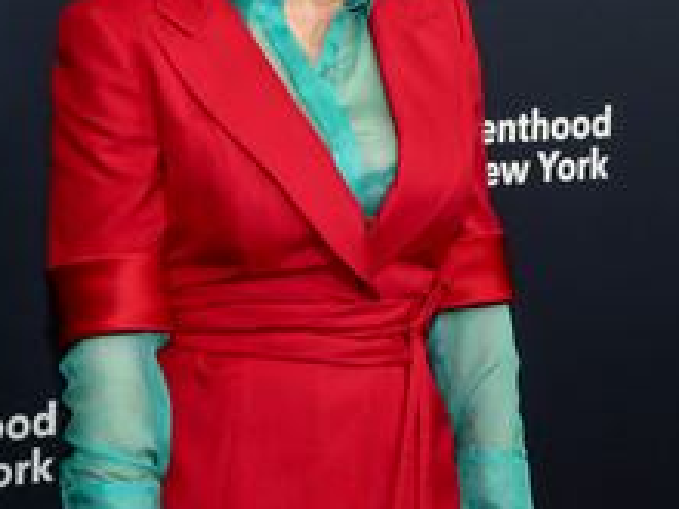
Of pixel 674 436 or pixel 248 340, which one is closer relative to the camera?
pixel 248 340

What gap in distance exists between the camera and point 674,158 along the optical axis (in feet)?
11.2

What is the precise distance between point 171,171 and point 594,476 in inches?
53.4

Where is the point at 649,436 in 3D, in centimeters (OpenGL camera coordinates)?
(44, -26, -348)

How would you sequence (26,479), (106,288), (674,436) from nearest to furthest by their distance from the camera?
(106,288), (26,479), (674,436)

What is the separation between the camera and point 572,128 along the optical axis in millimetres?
3314

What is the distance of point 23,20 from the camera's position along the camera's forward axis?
2.87 metres

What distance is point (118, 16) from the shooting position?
7.35ft

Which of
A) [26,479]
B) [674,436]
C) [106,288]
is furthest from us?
[674,436]

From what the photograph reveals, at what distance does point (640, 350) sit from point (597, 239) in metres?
0.19

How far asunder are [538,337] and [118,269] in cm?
124

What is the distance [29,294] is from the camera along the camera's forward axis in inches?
116

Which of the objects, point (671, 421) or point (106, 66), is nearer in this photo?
point (106, 66)

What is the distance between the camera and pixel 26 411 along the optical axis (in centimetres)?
295

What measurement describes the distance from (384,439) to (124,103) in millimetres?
404

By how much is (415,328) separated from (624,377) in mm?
1137

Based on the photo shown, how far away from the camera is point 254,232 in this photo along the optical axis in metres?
2.24

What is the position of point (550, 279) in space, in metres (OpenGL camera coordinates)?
(0.29, -0.03, -3.33)

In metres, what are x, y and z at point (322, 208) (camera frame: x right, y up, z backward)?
(-0.02, 0.04, -2.24)

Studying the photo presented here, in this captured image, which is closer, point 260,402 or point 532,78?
point 260,402

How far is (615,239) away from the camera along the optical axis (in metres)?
3.38

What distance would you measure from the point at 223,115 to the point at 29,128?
73cm

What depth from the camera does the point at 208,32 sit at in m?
2.26
